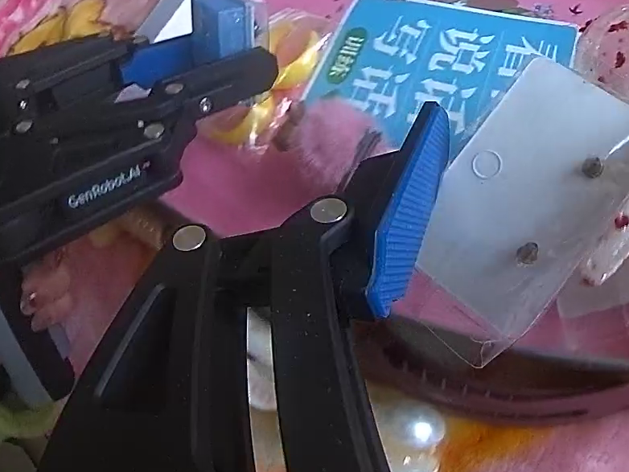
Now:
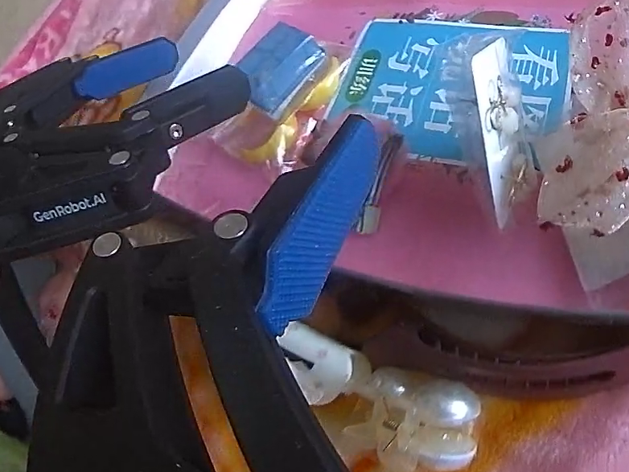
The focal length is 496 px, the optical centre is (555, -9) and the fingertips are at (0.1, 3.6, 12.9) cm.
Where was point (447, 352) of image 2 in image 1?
[414, 375]
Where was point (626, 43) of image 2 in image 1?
out of view
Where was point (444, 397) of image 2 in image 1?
[409, 418]
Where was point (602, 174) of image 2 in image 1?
[600, 216]
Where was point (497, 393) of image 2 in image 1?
[463, 416]
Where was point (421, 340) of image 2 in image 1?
[387, 359]
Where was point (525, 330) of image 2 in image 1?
[496, 361]
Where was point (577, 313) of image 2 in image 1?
[553, 355]
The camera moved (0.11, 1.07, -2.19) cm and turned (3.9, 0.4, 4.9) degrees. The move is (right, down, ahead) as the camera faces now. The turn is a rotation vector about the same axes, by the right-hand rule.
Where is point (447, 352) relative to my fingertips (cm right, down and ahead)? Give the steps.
Same point in image 1: (414, 375)
Lens distortion: too large to triangulate
Depth by eye ≈ 12.4 cm
Right of the camera ≈ -3.4 cm
Down from the camera ≈ 11.5 cm
Offset = (right, down, depth) − fingertips = (-3.4, 11.5, 12.4) − (0.1, 3.6, 12.9) = (-3.5, 7.9, -0.5) cm
Would closing now pinch that exact spot? no
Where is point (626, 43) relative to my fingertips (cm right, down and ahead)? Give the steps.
Same point in image 1: out of view, so can't triangulate
Depth by eye ≈ 17.3 cm
Right of the camera = (x − centre x) × depth / focal length = (626 − 555) × 17.3 / 496 = 2.5 cm
Down from the camera = (y − centre y) × depth / focal length = (43 − (-9)) × 17.3 / 496 = 1.8 cm
Offset = (right, down, depth) − fingertips = (2.5, 1.8, 17.3) − (0.1, 3.6, 12.9) = (2.4, -1.8, 4.4) cm
Would closing now pinch that exact spot? no
